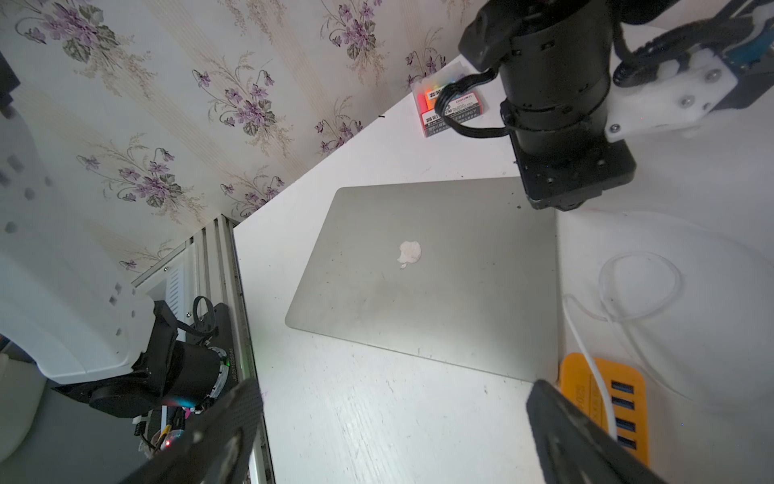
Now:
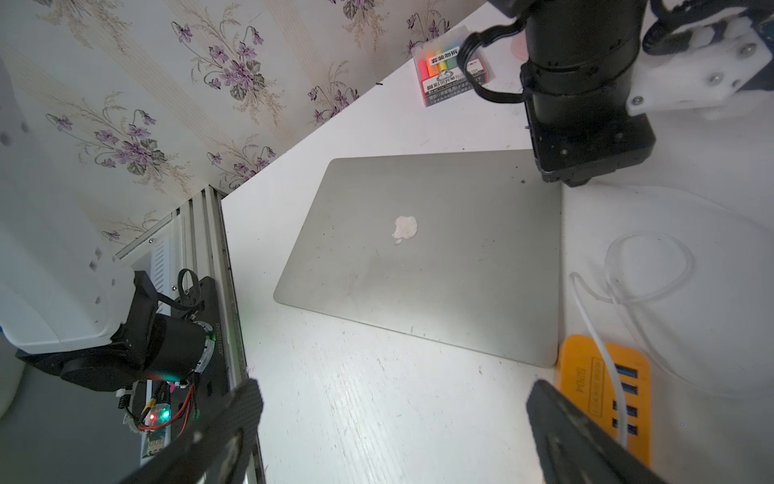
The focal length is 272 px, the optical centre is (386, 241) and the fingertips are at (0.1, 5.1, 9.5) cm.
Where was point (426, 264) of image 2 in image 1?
[431, 287]
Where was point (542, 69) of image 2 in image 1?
[520, 109]
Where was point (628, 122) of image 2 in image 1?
[608, 148]
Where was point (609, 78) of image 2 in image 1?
[584, 114]
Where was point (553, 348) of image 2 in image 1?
[554, 366]
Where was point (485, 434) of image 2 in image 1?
[492, 453]
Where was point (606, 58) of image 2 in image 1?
[577, 99]
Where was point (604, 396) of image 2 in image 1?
[602, 412]
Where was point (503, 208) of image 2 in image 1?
[501, 232]
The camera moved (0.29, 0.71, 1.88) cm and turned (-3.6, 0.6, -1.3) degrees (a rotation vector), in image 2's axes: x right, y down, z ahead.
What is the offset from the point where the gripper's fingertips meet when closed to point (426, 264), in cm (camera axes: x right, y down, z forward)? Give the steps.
Same point in image 1: (431, 287)
Lens distortion: small
Corrected for the turn = (431, 287) rotated by (3.6, -0.6, 1.3) degrees = (427, 270)
Shift in y = 270 - 264 = 6 px, too small to triangulate
Depth ≈ 29.6 cm
Right of the camera = (x - centre x) × depth / focal length = (426 - 386) × 29.6 / 272 = 4.4 cm
Down from the camera = (y - centre y) × depth / focal length = (264 - 241) × 29.6 / 272 = 2.5 cm
Offset = (right, down, depth) - fingertips = (4.4, 2.5, 29.6) - (0.1, 5.1, 9.5) = (4.3, -2.6, 20.1) cm
Would the fingertips close on that exact spot? no
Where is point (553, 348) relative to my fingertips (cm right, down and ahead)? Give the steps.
Same point in image 1: (554, 366)
Lens distortion: small
Corrected for the turn = (554, 366) rotated by (3.6, -0.6, 1.3) degrees = (543, 349)
Shift in x = 543 - 553 = -10 px
Pixels from centre = 543 - 386 = 157 px
Depth = (focal length × move right - pixels from centre × move ahead) / shift = (272 × 0.29 - 157 × 1.88) / (-10) = (78.88 - 295.16) / (-10) = -216.28 / (-10) = 21.6 cm
Right of the camera ≈ 13.3 cm
Down from the camera ≈ 8.0 cm
Offset = (right, down, depth) - fingertips = (13.3, 8.0, 21.6) - (0.1, 5.1, 9.5) = (13.2, 2.9, 12.1) cm
Would the fingertips close on that exact spot? no
